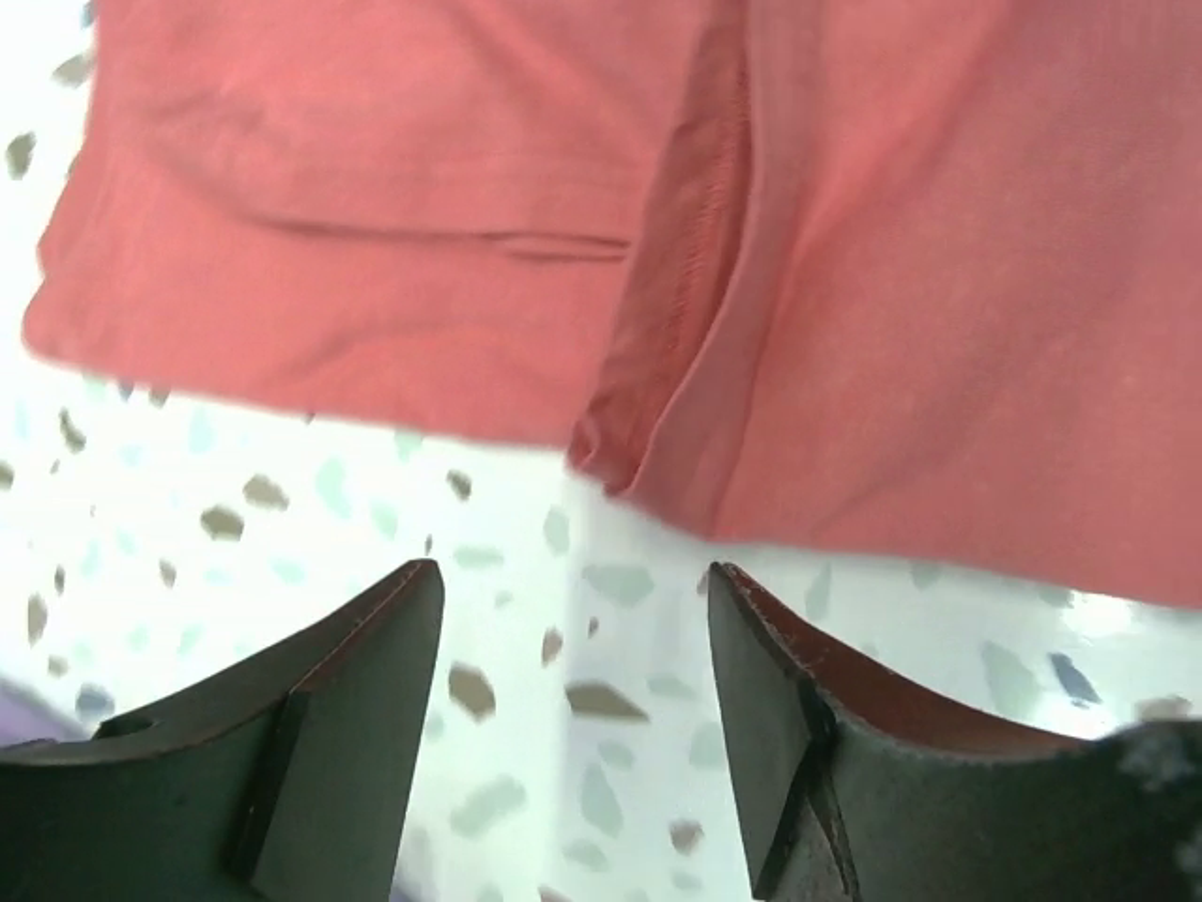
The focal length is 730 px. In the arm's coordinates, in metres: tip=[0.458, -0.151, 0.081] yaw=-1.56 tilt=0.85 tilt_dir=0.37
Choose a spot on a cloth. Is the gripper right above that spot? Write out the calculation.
Cloth: pixel (887, 320)
Spot straight below the gripper: (668, 529)
Gap right in the picture ≈ 0.059 m
Gap up in the picture ≈ 0.057 m
Picture right, in the arm's axes = (cos(yaw), sin(yaw)) = (cos(-1.56), sin(-1.56)) = (0.011, -1.000)
Picture up, in the arm's axes = (-sin(yaw), cos(yaw)) = (1.000, 0.011)
Move = gap right × picture right + gap up × picture up = 0.059 × (0.011, -1.000) + 0.057 × (1.000, 0.011) = (0.058, -0.058) m
Goal = tip + move = (0.458, -0.151) + (0.058, -0.058) = (0.516, -0.209) m
Distance to move = √(0.058² + (-0.058)²) = 0.082 m
Lined up (within 0.02 m)? 0.082 ≥ 0.02, so no
